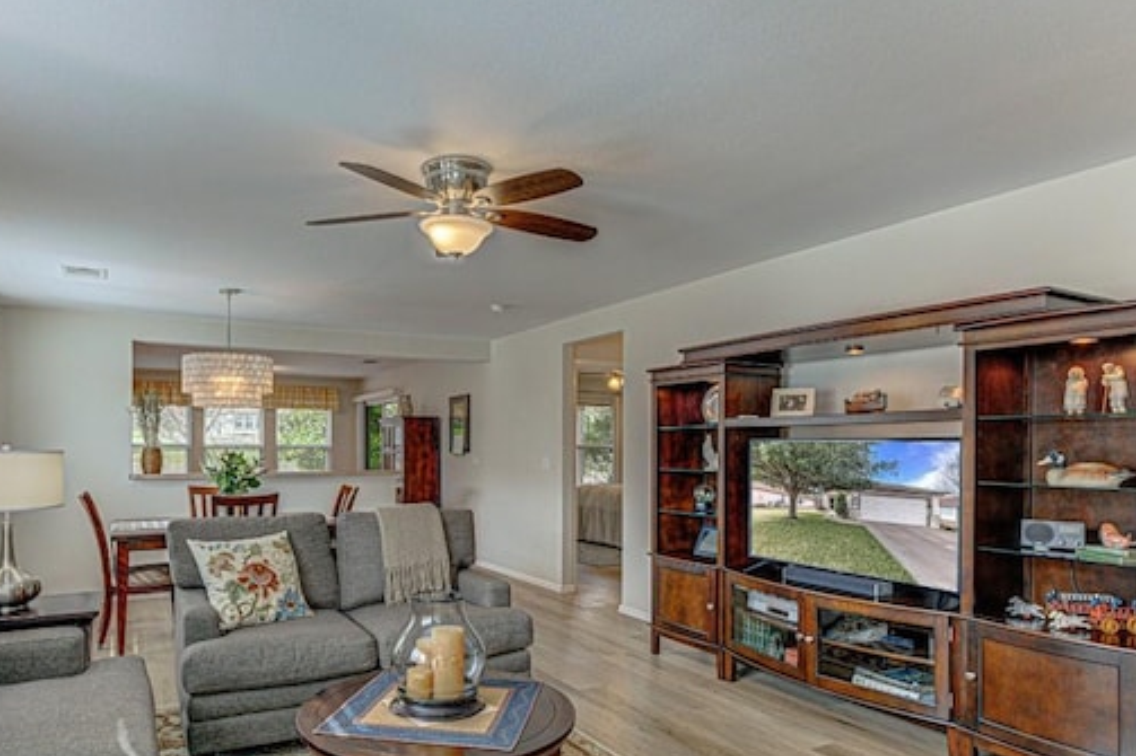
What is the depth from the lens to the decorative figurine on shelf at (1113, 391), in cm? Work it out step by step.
Edges: (1113, 361), (1114, 415)
Actual size parallel to the image plane ≈ 20.1 cm
Size in the image = √((1114 - 1113)² + (415 - 361)²) = 54 px
Focal length ≈ 760 px
Distance = focal length × actual size / size in the image = 760 × 20.1 / 54 = 282.9 cm
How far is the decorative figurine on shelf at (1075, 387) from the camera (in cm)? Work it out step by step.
Edges: (1077, 364), (1074, 416)
Actual size parallel to the image plane ≈ 20.0 cm
Size in the image = √((1077 - 1074)² + (416 - 364)²) = 52 px
Distance = focal length × actual size / size in the image = 760 × 20.0 / 52 = 292.3 cm
